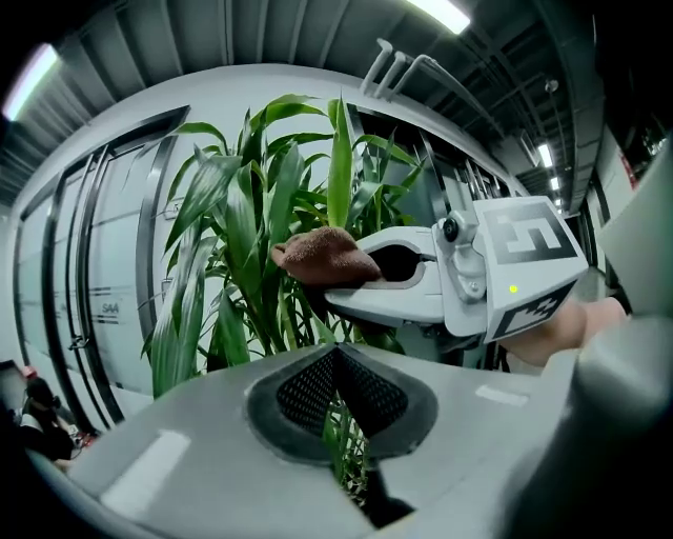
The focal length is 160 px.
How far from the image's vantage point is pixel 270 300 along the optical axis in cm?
16.2

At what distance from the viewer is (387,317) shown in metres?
0.11

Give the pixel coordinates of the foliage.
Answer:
(252,232)

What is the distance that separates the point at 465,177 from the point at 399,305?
2.06 m

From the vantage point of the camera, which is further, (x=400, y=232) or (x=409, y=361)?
(x=400, y=232)

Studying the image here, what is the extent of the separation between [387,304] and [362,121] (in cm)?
135.1

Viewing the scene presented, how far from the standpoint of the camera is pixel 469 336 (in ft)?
0.27

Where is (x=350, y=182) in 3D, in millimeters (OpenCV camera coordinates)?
(17, -100, 174)

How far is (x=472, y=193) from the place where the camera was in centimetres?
127.4

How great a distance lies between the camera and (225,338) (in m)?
0.16

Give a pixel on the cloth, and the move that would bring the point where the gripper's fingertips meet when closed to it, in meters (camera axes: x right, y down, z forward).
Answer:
(322,259), offset (-0.018, -0.059, -0.001)

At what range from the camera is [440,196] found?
1.00m

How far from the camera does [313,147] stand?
0.74 metres

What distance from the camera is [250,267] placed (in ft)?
0.47

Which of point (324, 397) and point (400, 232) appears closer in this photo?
point (324, 397)

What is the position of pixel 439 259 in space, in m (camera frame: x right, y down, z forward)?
(0.080, -0.006, 0.111)

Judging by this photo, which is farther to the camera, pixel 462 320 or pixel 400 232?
pixel 400 232

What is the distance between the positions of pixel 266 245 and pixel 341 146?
13.0cm

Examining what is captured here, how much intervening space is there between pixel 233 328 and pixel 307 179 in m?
0.28
